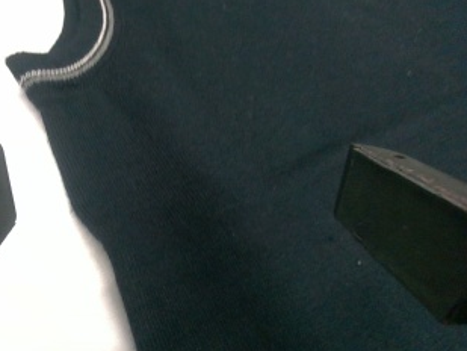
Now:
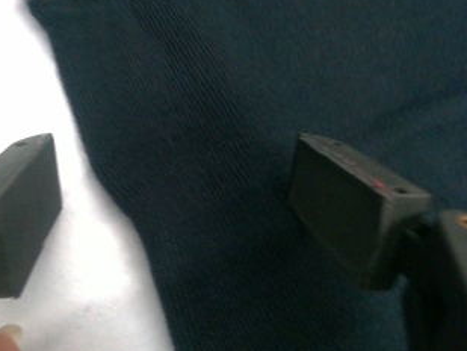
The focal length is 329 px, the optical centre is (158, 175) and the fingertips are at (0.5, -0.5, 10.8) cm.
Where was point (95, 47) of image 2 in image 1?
[73, 118]
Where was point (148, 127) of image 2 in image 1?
[116, 175]
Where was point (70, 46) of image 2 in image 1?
[56, 120]
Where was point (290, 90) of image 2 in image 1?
[232, 139]
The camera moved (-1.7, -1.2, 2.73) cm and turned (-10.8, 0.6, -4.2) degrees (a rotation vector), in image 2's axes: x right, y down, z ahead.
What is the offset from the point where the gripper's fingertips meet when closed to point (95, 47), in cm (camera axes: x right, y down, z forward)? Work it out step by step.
Match in image 1: (73, 118)
Lens distortion: small
Corrected for the turn = (73, 118) rotated by (10.8, -0.6, 4.2) degrees = (72, 44)
Disparity in x = 72 - 95 = -23 px
Pixels from centre = 72 - 158 = -86 px
Depth = (focal length * move right - pixels from centre * move ahead) / disparity = (329 * (-1.7) - (-86) * 2.73) / (-23) = (-559.3 - (-234.78)) / (-23) = -324.52 / (-23) = 14.1 cm
Right of the camera = (x - centre x) * depth / focal length = (95 - 158) * 14.1 / 329 = -2.7 cm
Down from the camera = (y - centre y) * depth / focal length = (47 - 175) * 14.1 / 329 = -5.5 cm
Offset = (right, down, depth) - fingertips = (-2.7, -5.5, 14.1) - (0.5, -0.5, 10.8) = (-3.2, -5.0, 3.3) cm
Is that point where the fingertips would close? no
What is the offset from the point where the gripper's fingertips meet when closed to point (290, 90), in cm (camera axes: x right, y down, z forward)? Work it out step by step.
Match in image 1: (232, 139)
Lens distortion: small
Corrected for the turn = (232, 139) rotated by (10.8, -0.6, 4.2) degrees = (236, 80)
Disparity in x = 236 - 290 = -54 px
Pixels from centre = 236 - 158 = 78 px
Depth = (focal length * move right - pixels from centre * move ahead) / disparity = (329 * (-1.7) - 78 * 2.73) / (-54) = (-559.3 - 212.94) / (-54) = -772.24 / (-54) = 14.3 cm
Right of the camera = (x - centre x) * depth / focal length = (290 - 158) * 14.3 / 329 = 5.7 cm
Down from the camera = (y - centre y) * depth / focal length = (90 - 175) * 14.3 / 329 = -3.7 cm
Offset = (right, down, depth) - fingertips = (5.7, -3.7, 14.3) - (0.5, -0.5, 10.8) = (5.2, -3.2, 3.5) cm
Is that point where the fingertips would close? no
